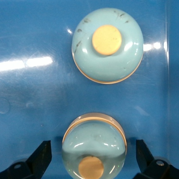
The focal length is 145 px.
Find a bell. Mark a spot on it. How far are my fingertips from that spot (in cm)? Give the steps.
Where the fingertips would meet: at (93, 142), depth ≈ 16.4 cm
Bell: at (94, 143), depth ≈ 11.5 cm
Ahead = object depth − fingertip depth = 11.5 − 16.4 = -4.9 cm
Right of the fingertips ≈ 0.4 cm
Down from the fingertips ≈ -1.7 cm
Straight-line distance = √(ahead² + right² + down²) = √((-4.9)² + 0.4² + (-1.7)²) = 5.2 cm
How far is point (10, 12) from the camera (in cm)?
13.8
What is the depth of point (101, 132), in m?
0.120
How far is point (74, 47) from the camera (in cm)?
11.1
